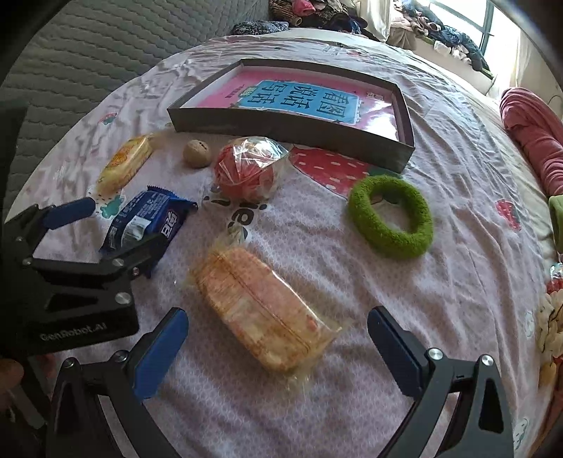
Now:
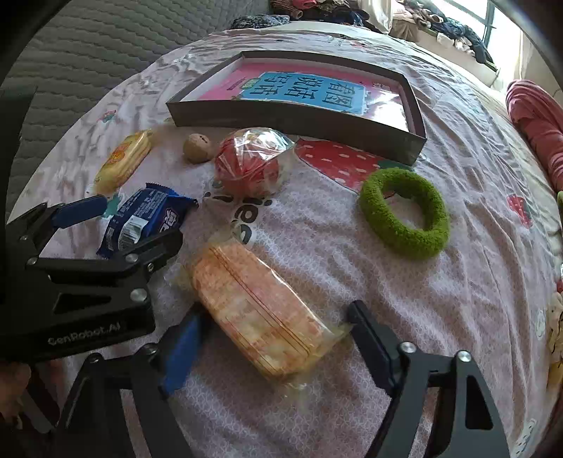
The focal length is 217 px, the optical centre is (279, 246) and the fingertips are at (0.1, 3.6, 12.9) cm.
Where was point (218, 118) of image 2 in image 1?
[217, 125]
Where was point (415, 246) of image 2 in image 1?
[400, 248]
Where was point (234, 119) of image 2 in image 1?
[232, 127]
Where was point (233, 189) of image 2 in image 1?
[230, 193]
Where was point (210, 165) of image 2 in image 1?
[209, 170]
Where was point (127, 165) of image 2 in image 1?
[129, 168]
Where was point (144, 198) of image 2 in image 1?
[147, 200]
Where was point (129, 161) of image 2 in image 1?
[131, 164]
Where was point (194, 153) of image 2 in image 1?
[194, 159]
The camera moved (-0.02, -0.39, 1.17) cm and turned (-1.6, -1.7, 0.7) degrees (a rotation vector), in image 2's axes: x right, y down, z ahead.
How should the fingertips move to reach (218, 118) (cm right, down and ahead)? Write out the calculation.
In image 1: (217, 125)
Lens distortion: too large to triangulate
Estimated depth ~ 21.3 cm
Right of the camera ~ -7.1 cm
Down from the camera ~ -14.9 cm
Offset = (right, down, depth) - fingertips = (-7.1, -14.9, 21.3) - (0.1, 3.6, 12.9) = (-7.2, -18.5, 8.4) cm
Is that point where the fingertips would close? no
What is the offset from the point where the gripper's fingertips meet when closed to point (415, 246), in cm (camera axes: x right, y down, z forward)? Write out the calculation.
In image 1: (400, 248)
Lens distortion: too large to triangulate
Estimated depth ~ 11.8 cm
Right of the camera ~ 8.7 cm
Down from the camera ~ 0.0 cm
Offset = (right, down, depth) - fingertips = (8.7, 0.0, 11.8) - (0.1, 3.6, 12.9) = (8.6, -3.6, -1.1) cm
Is that point where the fingertips would close? no
